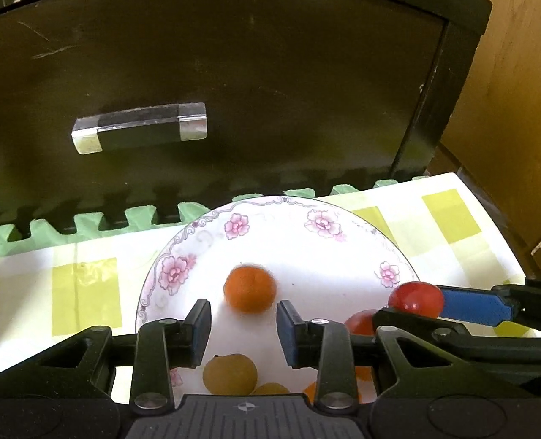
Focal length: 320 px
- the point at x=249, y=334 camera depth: 7.5 in
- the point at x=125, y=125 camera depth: 7.0 in
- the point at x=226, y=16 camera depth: 6.3 in
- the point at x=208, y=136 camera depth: 8.7 in
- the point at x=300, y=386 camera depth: 6.7 in
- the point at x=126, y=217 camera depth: 9.5 in
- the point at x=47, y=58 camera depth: 5.5 in
